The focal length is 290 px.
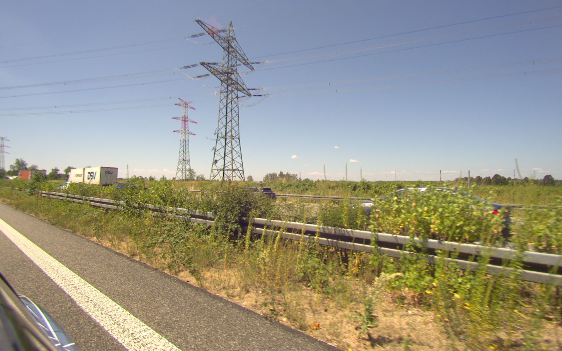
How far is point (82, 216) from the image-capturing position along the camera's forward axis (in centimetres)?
1016

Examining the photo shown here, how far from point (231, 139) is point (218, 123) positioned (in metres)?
5.01

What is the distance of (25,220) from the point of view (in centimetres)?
1084

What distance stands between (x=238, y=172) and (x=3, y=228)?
191 ft

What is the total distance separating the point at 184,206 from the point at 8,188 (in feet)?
89.9

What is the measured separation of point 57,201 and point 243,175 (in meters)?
54.6

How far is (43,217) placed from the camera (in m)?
11.2

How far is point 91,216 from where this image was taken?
1012 cm

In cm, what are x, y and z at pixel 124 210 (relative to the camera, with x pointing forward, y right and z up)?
(934, -486, -112)

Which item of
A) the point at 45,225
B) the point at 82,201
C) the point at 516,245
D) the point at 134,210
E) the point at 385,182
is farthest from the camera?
the point at 385,182

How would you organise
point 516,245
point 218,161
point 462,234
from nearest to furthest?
point 516,245 → point 462,234 → point 218,161

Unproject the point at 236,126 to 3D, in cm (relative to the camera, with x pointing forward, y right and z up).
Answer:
(6898, -948, 1107)

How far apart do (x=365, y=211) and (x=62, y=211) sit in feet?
37.0

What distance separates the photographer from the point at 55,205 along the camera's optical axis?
43.6 feet

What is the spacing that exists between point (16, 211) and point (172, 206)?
11159 mm

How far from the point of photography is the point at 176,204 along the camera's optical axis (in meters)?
7.78

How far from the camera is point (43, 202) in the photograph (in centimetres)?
1554

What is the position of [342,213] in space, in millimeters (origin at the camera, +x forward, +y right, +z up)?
(4897, 1095, -638)

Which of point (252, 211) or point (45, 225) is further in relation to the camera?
point (252, 211)

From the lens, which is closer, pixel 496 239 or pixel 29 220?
pixel 496 239

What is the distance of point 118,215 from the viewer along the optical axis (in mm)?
10327

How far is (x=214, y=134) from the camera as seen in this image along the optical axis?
67154 mm

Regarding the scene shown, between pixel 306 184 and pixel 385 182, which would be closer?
pixel 385 182
